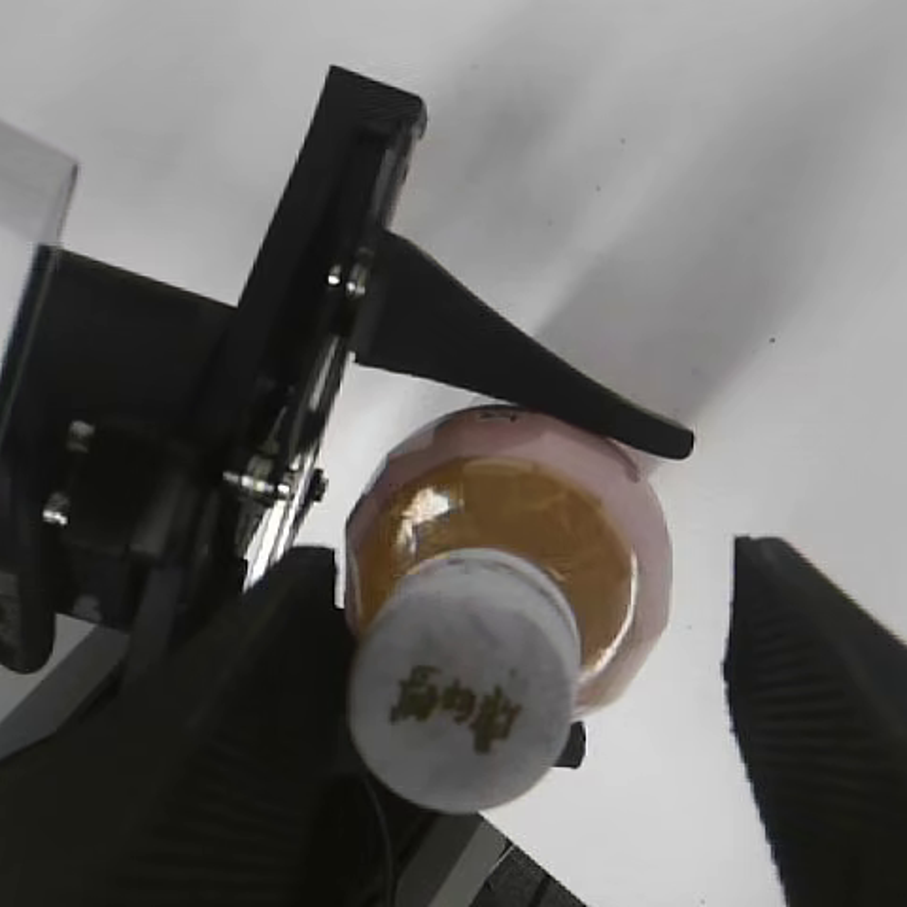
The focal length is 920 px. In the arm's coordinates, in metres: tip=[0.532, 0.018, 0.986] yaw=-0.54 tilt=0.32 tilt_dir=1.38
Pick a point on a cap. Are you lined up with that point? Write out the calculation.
Cap: at (465, 681)
Where the gripper would land: (539, 601)
Error right in the picture ≈ -0.010 m
Error up in the picture ≈ -0.009 m
Picture right, in the arm's axes = (cos(yaw), sin(yaw)) = (cos(-0.54), sin(-0.54)) = (0.858, -0.514)
Picture up, in the arm's axes = (-sin(yaw), cos(yaw)) = (0.514, 0.858)
Move = error right × picture right + error up × picture up = -0.010 × (0.858, -0.514) + (-0.009) × (0.514, 0.858) = (-0.013, -0.003) m
Goal = tip + move = (0.532, 0.018) + (-0.013, -0.003) = (0.519, 0.015) m
Length of the move = √((-0.013)² + (-0.003)²) = 0.013 m
Lined up (within 0.02 m)? 0.013 < 0.02, so yes
